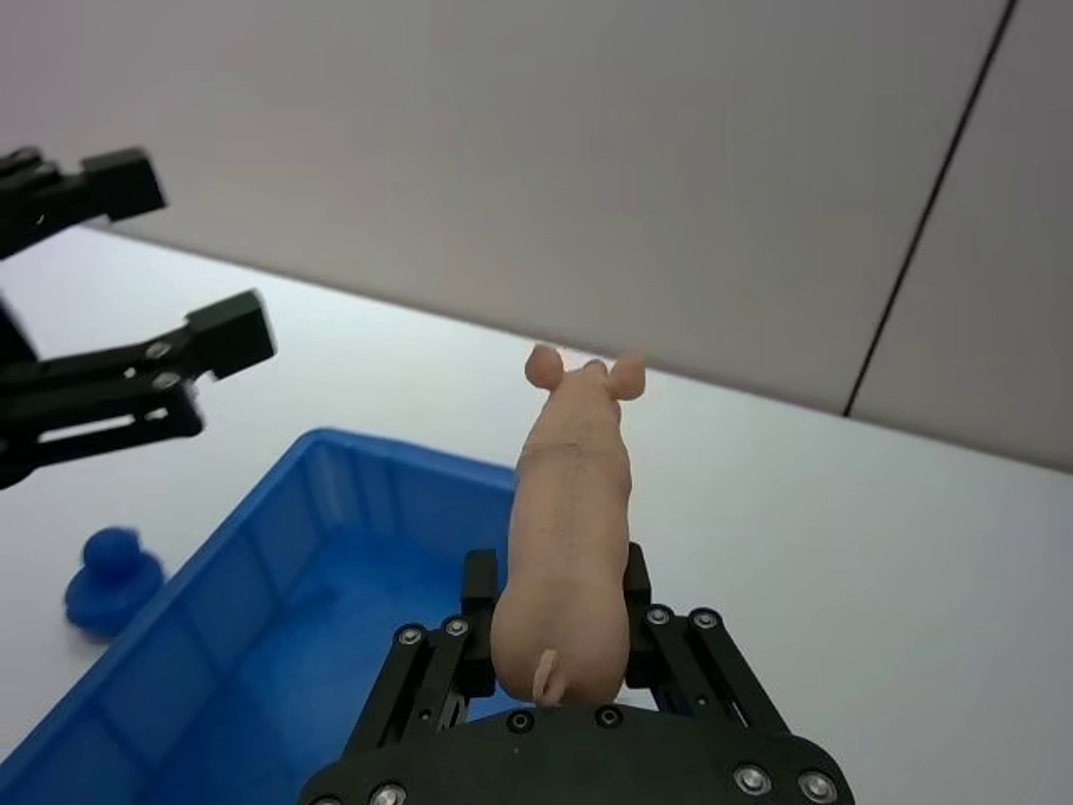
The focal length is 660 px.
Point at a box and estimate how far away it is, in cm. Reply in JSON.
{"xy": [253, 562], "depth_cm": 33.1}
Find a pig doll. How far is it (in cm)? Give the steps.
Pixel: (570, 522)
Opposite edges: (512, 520), (628, 535)
Apparent span = sqrt((628 - 512)^2 + (535 - 520)^2) = 117 px
True span ≈ 2.7 cm
Distance from the camera = focal length * true span / apparent span = 660 * 2.7 / 117 = 15.2 cm
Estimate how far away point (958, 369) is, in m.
0.45
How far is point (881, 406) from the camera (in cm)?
49.1
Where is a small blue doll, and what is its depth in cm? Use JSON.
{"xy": [109, 576], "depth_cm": 34.2}
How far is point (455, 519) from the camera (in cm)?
36.6
